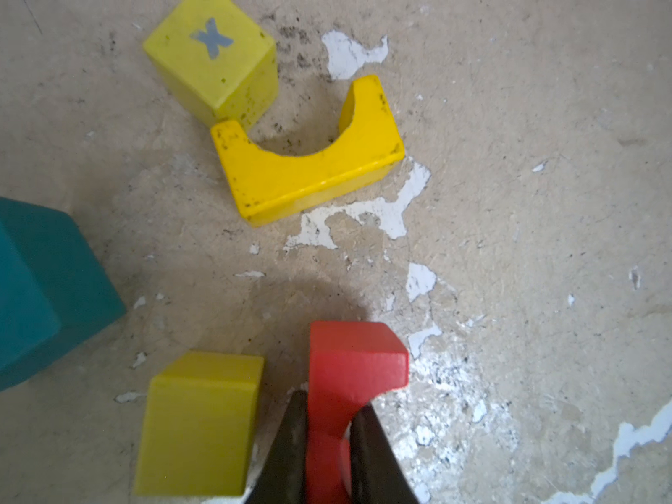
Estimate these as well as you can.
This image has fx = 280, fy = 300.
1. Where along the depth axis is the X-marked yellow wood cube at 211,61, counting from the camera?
8.5 cm
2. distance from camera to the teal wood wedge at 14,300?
7.3 cm
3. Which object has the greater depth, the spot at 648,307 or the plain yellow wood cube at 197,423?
the spot at 648,307
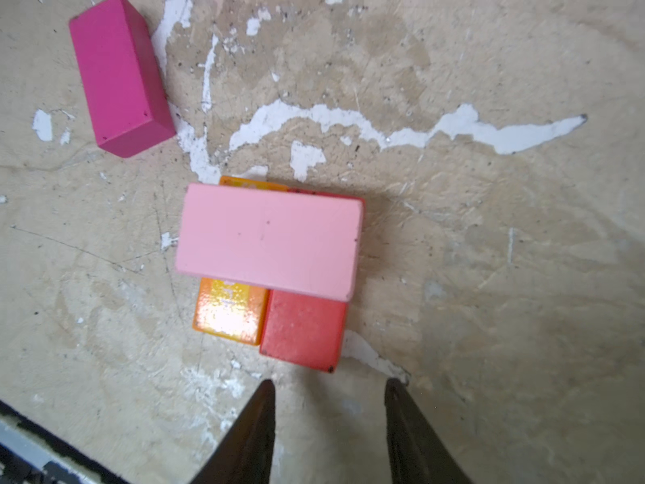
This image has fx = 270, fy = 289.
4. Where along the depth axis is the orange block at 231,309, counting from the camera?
10.4 cm
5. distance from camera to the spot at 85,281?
13.4 cm
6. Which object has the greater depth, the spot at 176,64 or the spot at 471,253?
the spot at 176,64
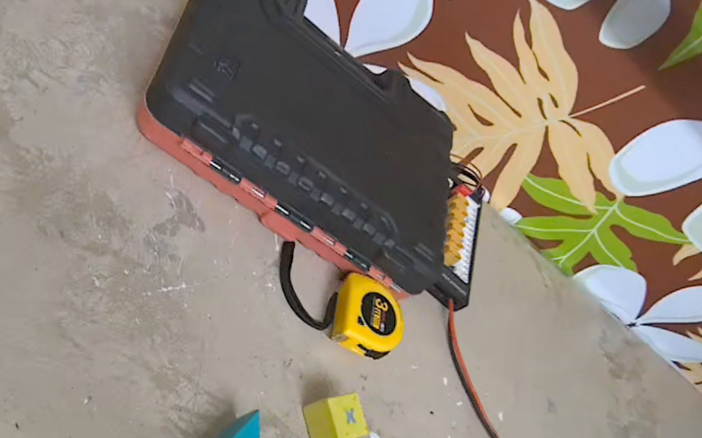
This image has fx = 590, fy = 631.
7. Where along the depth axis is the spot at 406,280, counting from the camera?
49.6 cm
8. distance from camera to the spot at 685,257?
77.5 cm
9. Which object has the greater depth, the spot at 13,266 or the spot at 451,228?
the spot at 451,228
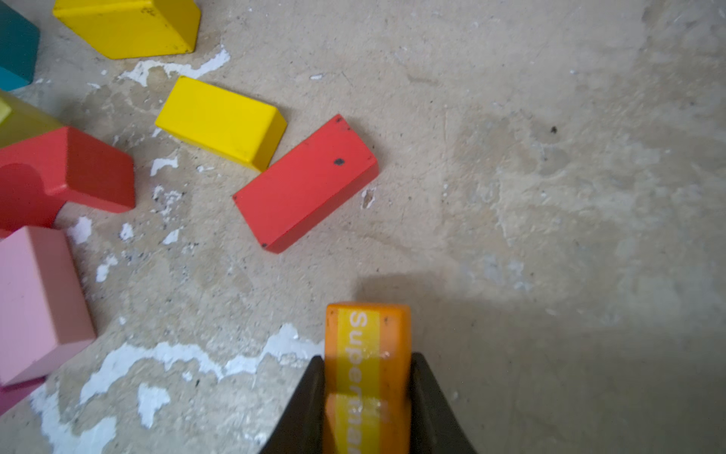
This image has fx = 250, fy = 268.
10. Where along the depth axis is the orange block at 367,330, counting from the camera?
8.4 cm
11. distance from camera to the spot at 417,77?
13.1 cm
